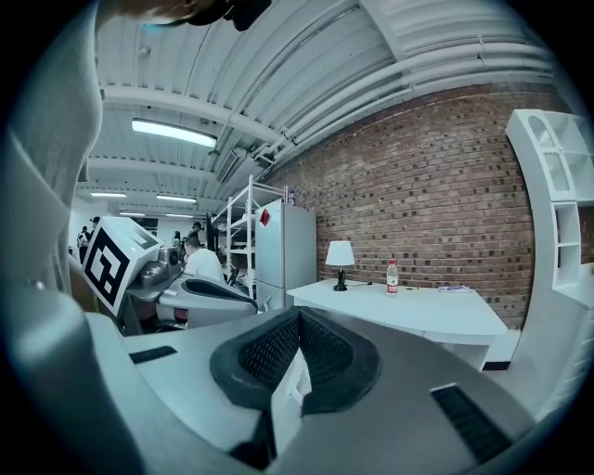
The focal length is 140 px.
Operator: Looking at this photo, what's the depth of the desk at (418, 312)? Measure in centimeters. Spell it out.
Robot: Fifty-one centimetres.
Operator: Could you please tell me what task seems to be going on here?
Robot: The gripper seems to be holding or closing around a small white object, though the wider task isn't clear.
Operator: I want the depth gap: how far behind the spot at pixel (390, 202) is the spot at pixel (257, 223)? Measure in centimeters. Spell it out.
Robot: Forty-six centimetres.
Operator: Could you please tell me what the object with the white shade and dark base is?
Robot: It is a small table lamp.
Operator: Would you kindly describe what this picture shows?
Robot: A fisheye view from a gripper shows its dark, textured fingers in front of a white desk with a lamp and a bottle on it, with a brick wall, a grey refrigerator, white shelving and a person in white in the room beyond.
